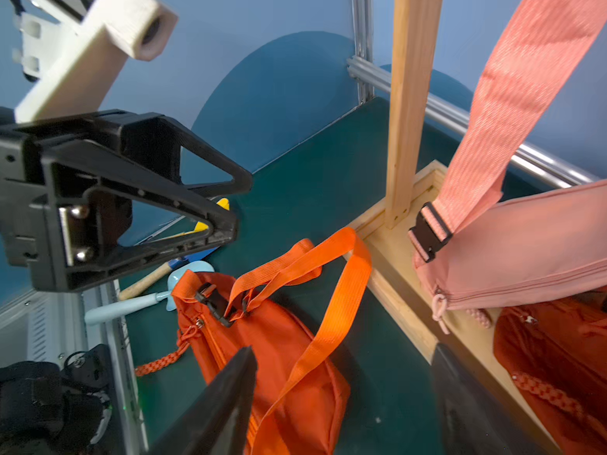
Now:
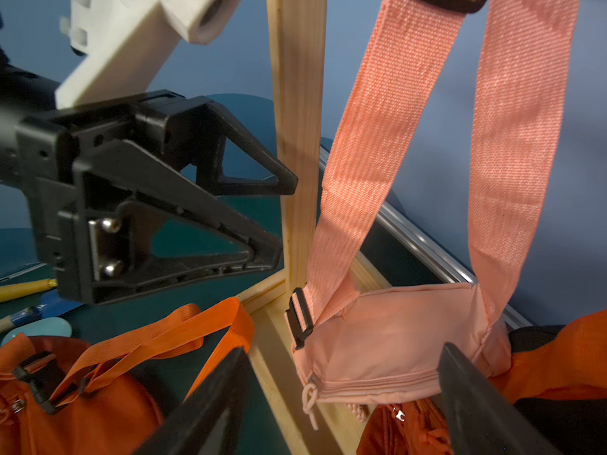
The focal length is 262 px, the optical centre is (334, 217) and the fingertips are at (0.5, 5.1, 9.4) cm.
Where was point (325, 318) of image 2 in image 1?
[463, 225]
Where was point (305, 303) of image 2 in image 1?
[439, 215]
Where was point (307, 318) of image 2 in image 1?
[445, 228]
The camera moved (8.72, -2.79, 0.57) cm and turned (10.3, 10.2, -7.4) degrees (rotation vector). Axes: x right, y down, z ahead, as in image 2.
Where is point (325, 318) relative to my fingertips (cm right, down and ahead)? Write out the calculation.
Same point in image 1: (463, 225)
Lens distortion: small
Corrected for the turn = (463, 225) rotated by (-10.3, -10.2, 7.4) degrees = (407, 284)
Parallax in x = 407 − 325 = 82 px
Pixels from centre = 407 − 334 = 73 px
Depth = (focal length × move right − pixels from centre × move ahead) ÷ parallax = (262 × 8.72 − 73 × 0.57) ÷ 82 = (2284.64 − 41.61) ÷ 82 = 2243.03 ÷ 82 = 27.4 cm
Right of the camera ≈ -1.0 cm
Down from the camera ≈ 9.8 cm
Offset = (right, down, depth) − fingertips = (-1.0, 9.8, 27.4) − (0.5, 5.1, 9.4) = (-1.5, 4.7, 18.0) cm
Is that point where the fingertips would close? no
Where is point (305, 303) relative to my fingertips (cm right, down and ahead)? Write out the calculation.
Same point in image 1: (439, 215)
Lens distortion: small
Corrected for the turn = (439, 215) rotated by (-10.3, -10.2, 7.4) degrees = (386, 272)
Parallax in x = 386 − 305 = 81 px
Pixels from centre = 386 − 334 = 52 px
Depth = (focal length × move right − pixels from centre × move ahead) ÷ parallax = (262 × 8.72 − 52 × 0.57) ÷ 81 = (2284.64 − 29.64) ÷ 81 = 2255 ÷ 81 = 27.8 cm
Right of the camera ≈ -3.1 cm
Down from the camera ≈ 8.5 cm
Offset = (right, down, depth) − fingertips = (-3.1, 8.5, 27.8) − (0.5, 5.1, 9.4) = (-3.6, 3.4, 18.4) cm
Is that point where the fingertips would close? no
